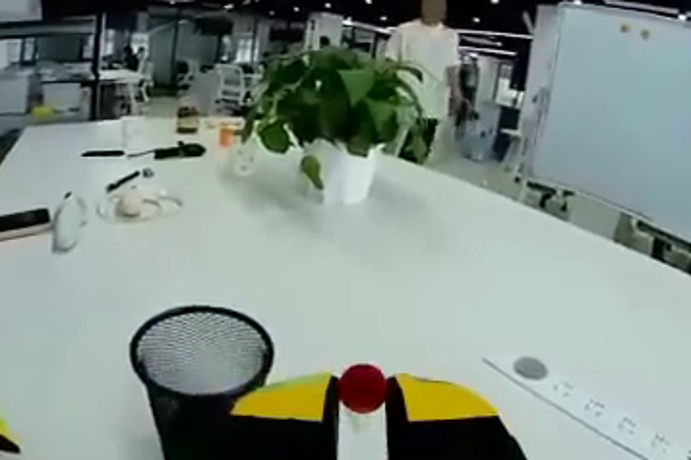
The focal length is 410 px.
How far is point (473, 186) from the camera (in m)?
1.146
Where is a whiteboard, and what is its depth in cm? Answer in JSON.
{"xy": [631, 134], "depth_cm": 97.3}
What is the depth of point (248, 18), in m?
5.113
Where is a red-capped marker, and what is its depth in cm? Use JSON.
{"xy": [360, 389], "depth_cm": 10.4}
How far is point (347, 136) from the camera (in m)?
0.717
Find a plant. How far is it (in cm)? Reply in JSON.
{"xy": [351, 99], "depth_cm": 62.4}
